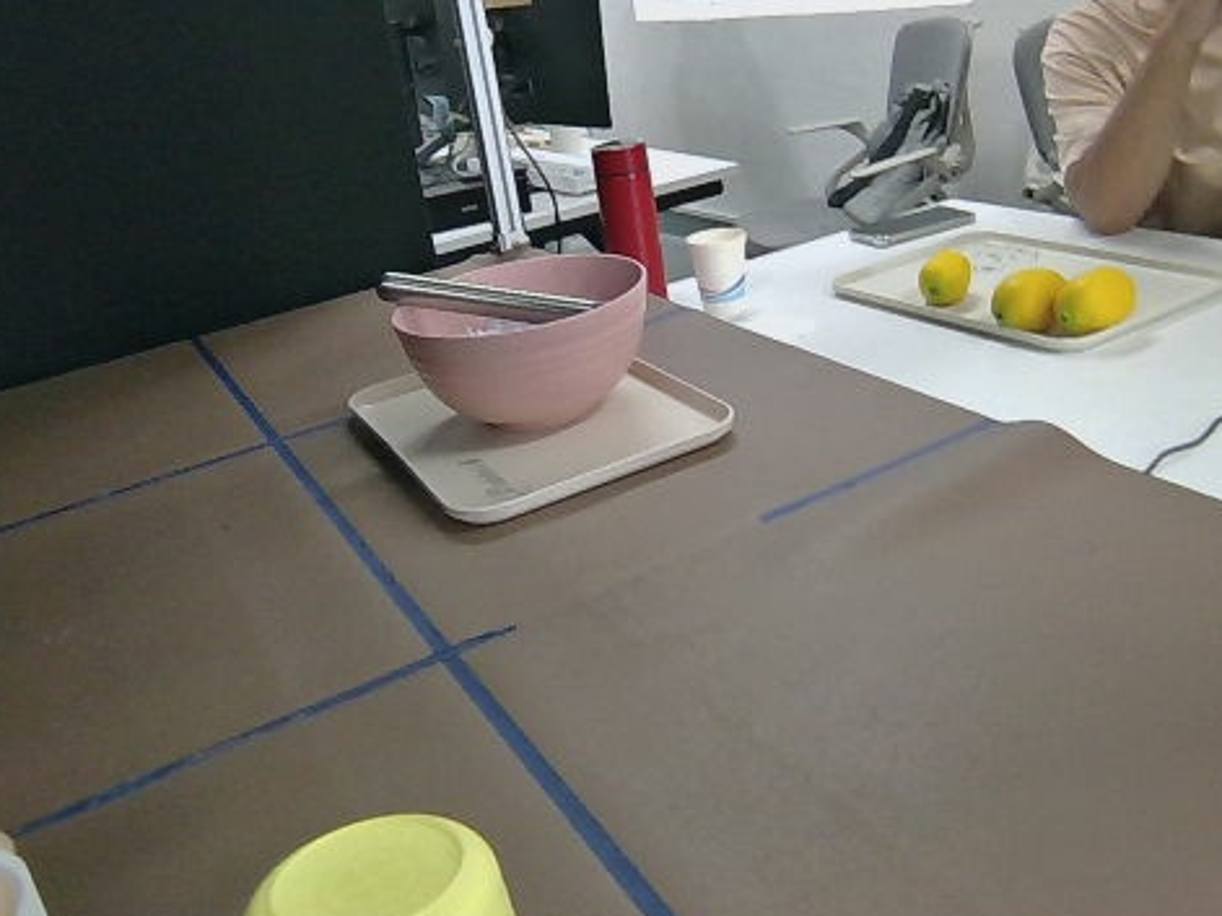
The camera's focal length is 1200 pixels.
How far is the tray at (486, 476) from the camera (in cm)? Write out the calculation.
Real size ≈ 25.9 cm
Edge pixels: (393, 452), (727, 433)
Size in pixels = √((727 − 393)² + (452 − 433)²) = 335 px
Depth = focal length × real size ÷ size in pixels = 1200 × 25.9 ÷ 335 = 92.8 cm
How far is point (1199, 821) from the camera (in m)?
0.452
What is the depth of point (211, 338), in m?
1.319
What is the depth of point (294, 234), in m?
1.378
